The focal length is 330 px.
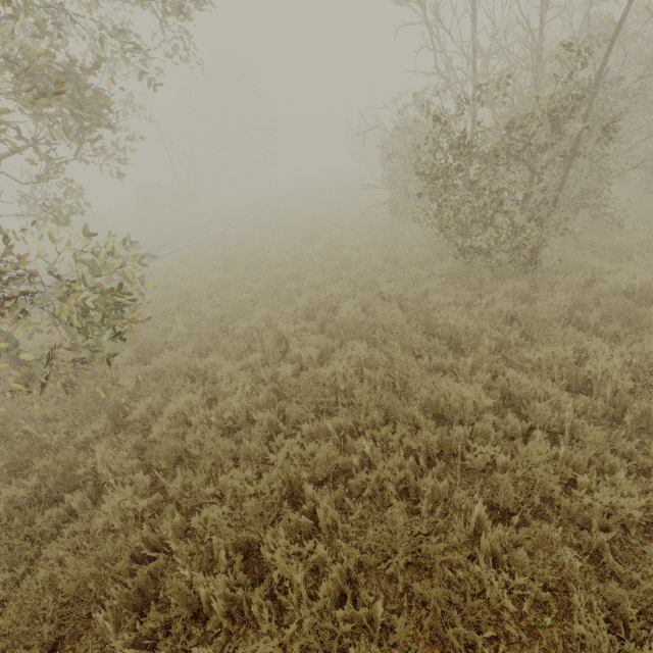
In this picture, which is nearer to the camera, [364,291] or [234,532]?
[234,532]

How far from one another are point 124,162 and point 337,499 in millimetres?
7759

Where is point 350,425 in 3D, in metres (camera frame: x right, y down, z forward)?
(0.34, 1.42, 4.65)

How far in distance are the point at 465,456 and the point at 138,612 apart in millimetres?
3617

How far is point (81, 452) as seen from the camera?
4.39m

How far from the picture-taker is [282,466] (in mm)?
3908

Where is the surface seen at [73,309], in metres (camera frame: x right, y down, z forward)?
(-2.69, -0.18, 3.48)

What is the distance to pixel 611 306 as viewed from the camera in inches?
221

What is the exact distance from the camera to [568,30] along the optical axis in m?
14.6

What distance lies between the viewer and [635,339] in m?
5.22

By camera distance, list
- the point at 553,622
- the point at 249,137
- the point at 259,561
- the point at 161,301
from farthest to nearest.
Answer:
the point at 249,137, the point at 161,301, the point at 259,561, the point at 553,622

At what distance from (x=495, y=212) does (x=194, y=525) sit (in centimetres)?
734

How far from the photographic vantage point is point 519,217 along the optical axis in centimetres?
640

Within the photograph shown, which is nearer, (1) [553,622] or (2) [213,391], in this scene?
(1) [553,622]

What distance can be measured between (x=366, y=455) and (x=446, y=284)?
5489 mm

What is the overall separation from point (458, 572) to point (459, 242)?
5498mm

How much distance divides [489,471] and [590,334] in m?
3.54

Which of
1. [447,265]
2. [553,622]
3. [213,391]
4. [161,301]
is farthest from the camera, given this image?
[161,301]

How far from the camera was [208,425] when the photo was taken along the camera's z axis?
4926mm

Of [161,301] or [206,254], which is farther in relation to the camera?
[206,254]

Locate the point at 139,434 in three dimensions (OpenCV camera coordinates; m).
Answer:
(-2.88, 1.65, 5.02)

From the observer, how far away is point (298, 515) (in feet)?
11.4
